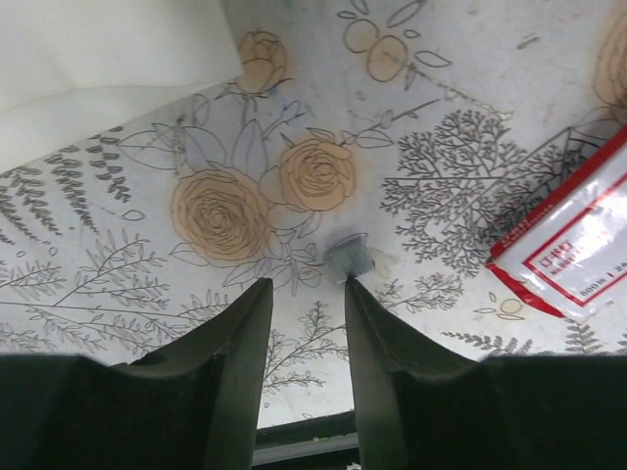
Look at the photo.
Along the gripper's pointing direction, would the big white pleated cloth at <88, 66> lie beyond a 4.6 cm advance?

No

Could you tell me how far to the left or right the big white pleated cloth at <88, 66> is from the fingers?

0.060 m left

